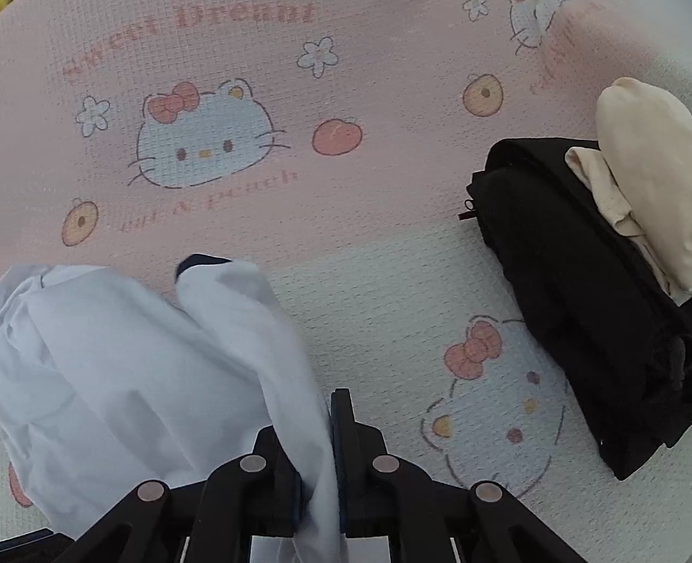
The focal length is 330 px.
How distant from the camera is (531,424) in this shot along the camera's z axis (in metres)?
0.175

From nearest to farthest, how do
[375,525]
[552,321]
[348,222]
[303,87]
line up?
[375,525]
[552,321]
[348,222]
[303,87]

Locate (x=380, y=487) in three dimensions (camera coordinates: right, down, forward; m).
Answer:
(0.009, 0.048, 0.068)

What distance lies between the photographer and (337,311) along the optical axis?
0.244 metres

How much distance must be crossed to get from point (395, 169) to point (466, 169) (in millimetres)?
83

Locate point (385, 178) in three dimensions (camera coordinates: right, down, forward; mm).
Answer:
(44, -114, 353)

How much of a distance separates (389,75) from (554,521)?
493 millimetres

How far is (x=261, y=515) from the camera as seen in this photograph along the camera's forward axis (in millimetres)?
58

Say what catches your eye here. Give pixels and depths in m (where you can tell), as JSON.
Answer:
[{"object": "white shirt", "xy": [134, 395]}, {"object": "cream garment", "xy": [664, 195]}, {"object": "folded black garment", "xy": [594, 302], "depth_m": 0.147}]

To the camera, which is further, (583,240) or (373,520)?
(583,240)

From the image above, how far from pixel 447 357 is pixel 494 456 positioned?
0.074m

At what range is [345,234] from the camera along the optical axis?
297 mm

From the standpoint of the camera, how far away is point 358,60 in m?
0.375

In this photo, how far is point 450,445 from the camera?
17.5cm

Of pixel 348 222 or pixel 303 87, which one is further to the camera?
pixel 303 87

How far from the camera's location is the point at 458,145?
1.259 ft

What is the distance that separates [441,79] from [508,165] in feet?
0.822

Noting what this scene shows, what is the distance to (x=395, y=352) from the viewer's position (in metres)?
0.219
